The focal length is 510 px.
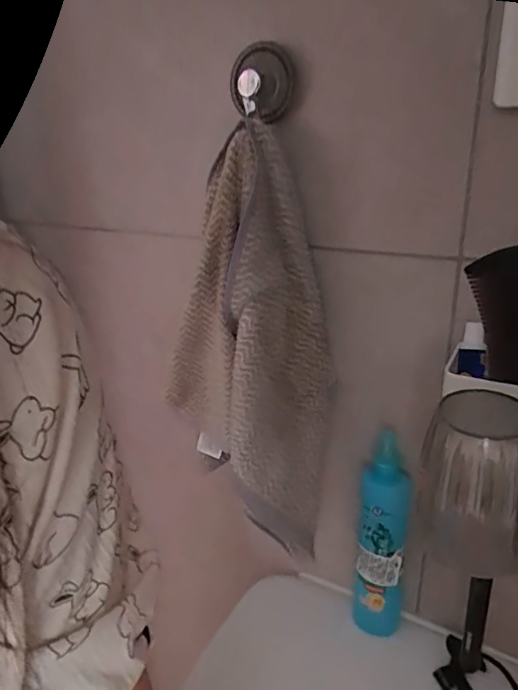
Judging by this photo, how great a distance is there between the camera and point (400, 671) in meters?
0.459

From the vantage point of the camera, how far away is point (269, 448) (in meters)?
0.417

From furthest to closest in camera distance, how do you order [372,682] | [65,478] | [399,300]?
1. [372,682]
2. [399,300]
3. [65,478]

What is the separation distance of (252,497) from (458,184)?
0.278m

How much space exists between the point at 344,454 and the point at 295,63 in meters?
0.315

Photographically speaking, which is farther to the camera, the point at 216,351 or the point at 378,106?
the point at 216,351

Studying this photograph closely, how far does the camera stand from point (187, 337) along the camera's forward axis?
17.26 inches

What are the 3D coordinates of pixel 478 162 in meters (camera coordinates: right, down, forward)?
(0.141, -0.117, 0.330)

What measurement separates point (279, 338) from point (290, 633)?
298 millimetres

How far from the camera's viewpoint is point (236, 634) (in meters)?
0.489

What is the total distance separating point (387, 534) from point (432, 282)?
0.222 meters

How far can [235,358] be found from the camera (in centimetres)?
40.1

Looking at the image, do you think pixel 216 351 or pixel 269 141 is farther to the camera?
pixel 216 351

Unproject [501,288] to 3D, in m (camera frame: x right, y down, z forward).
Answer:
(0.145, -0.034, 0.307)

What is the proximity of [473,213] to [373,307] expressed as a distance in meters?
0.111

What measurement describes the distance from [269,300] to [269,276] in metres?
0.020

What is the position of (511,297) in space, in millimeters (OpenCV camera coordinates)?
(152, -28, 310)

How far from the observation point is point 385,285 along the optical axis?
1.361ft

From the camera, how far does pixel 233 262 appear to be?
37.8 cm

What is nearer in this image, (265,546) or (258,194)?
(258,194)

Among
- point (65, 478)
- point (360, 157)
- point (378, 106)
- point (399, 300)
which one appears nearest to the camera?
point (65, 478)

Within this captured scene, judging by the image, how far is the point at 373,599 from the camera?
472mm

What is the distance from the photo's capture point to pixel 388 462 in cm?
43.4
